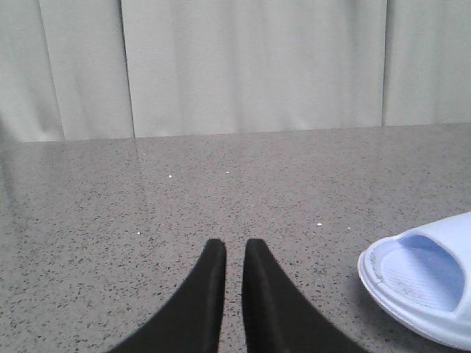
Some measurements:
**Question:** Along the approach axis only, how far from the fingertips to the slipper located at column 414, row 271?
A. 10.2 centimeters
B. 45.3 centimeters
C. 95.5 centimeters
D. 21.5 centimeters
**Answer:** A

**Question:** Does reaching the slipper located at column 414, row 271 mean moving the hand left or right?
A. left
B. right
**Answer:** B

